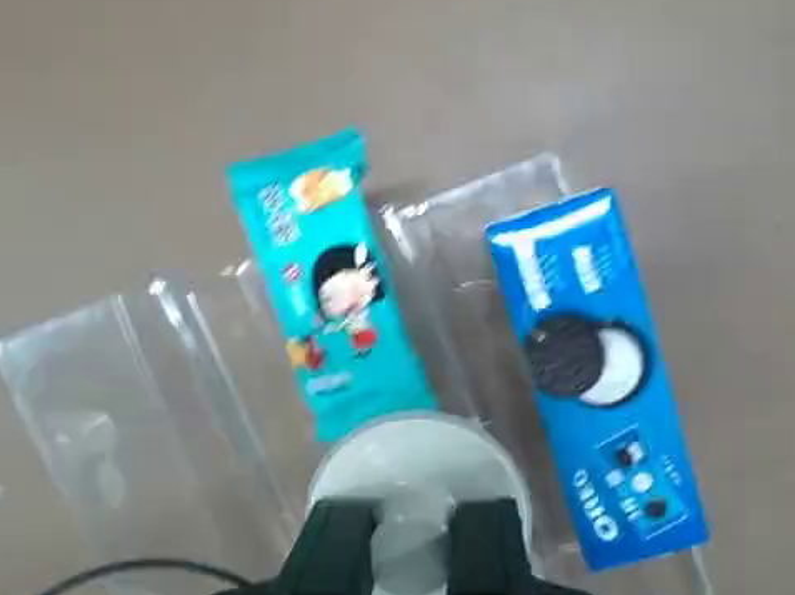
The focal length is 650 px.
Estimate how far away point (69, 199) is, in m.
0.383
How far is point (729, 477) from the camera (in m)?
0.390
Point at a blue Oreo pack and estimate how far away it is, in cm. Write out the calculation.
Position in the image: (569, 275)
Edges: (548, 207), (650, 555)
Span in the image = √((650 - 548)² + (555 - 207)²) = 363 px
Actual span ≈ 17.3 cm
Depth = focal length × actual span / span in the image = 650 × 17.3 / 363 = 31.0 cm
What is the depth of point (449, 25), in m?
0.358
